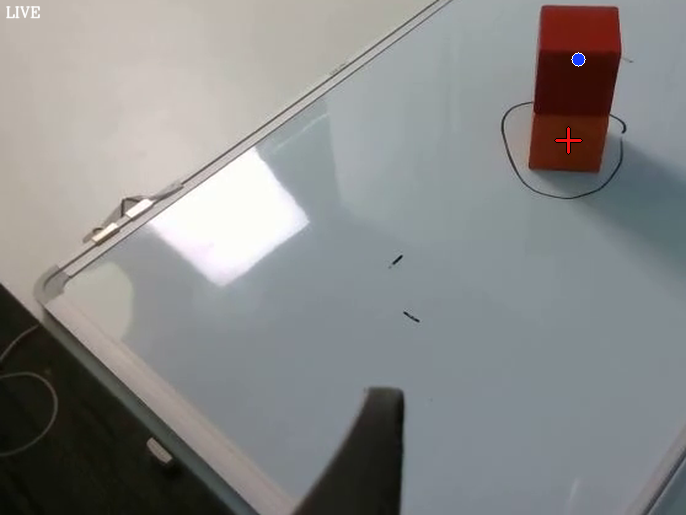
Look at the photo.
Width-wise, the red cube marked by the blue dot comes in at 0.048 m.
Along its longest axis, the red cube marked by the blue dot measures 0.069 m.
